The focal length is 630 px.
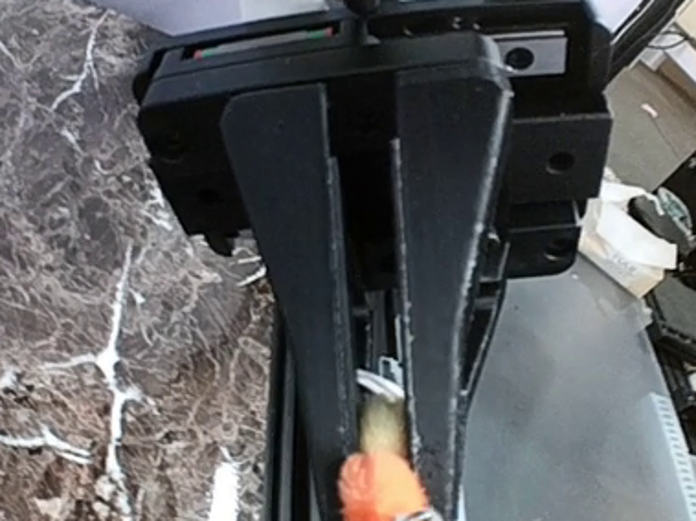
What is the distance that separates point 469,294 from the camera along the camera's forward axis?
0.09 m

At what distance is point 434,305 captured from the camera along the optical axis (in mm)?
93

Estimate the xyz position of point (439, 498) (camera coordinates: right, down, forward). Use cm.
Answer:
(1.3, 3.4, 8.5)

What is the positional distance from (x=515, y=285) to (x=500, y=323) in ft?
0.27

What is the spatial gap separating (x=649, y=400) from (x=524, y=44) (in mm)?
683

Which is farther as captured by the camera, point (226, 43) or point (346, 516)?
point (226, 43)

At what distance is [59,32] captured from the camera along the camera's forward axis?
55.4cm

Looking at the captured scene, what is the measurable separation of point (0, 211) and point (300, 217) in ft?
1.24

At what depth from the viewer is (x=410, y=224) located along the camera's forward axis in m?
0.10

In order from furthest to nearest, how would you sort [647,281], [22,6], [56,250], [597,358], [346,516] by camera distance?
[647,281] → [597,358] → [22,6] → [56,250] → [346,516]

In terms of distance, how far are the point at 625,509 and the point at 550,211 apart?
1.702 ft

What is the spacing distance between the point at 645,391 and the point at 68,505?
642 mm

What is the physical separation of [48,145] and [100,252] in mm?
110

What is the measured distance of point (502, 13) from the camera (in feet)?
0.40

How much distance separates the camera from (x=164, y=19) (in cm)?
69.2

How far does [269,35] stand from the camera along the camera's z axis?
0.411 ft

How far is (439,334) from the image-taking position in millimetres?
92

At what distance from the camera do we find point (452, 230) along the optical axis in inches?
3.79

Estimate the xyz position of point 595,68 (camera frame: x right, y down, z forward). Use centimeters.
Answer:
(5.3, -4.1, 12.4)

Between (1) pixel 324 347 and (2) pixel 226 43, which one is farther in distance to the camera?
(2) pixel 226 43

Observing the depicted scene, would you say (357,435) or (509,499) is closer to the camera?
(357,435)

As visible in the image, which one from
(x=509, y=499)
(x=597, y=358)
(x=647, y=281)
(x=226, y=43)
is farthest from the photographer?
(x=647, y=281)

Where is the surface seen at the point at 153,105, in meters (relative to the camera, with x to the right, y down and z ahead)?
(-0.038, -0.030, 0.117)
